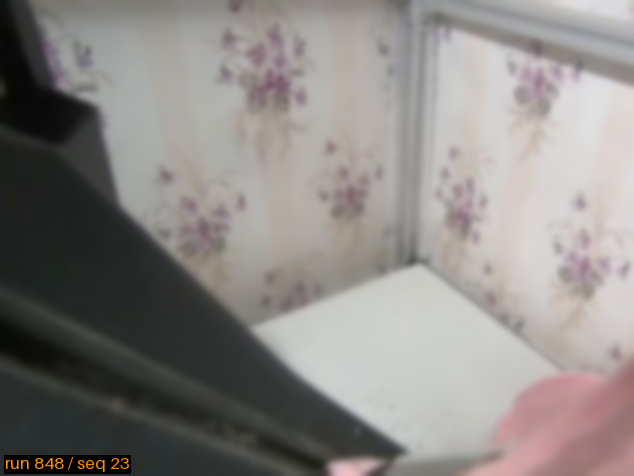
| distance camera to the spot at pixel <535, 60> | 61 cm |
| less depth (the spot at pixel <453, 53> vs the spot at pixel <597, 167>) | The spot at pixel <597, 167> |
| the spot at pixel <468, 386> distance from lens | 61 cm |
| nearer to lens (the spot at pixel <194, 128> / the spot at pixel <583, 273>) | The spot at pixel <583, 273> |
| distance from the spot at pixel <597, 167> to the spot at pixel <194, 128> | 49 cm |
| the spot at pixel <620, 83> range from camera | 52 cm |
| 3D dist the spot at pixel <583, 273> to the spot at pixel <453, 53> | 34 cm |
